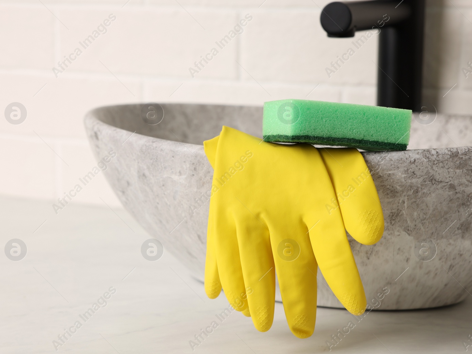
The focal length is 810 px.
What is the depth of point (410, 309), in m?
0.682
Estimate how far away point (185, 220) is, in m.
0.640
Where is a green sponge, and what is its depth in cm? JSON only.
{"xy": [336, 125], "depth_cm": 55.2}
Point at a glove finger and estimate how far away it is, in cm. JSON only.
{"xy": [295, 277], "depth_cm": 55.6}
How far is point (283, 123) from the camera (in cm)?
55.3
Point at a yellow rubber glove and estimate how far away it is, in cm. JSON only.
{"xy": [285, 226], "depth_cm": 55.4}
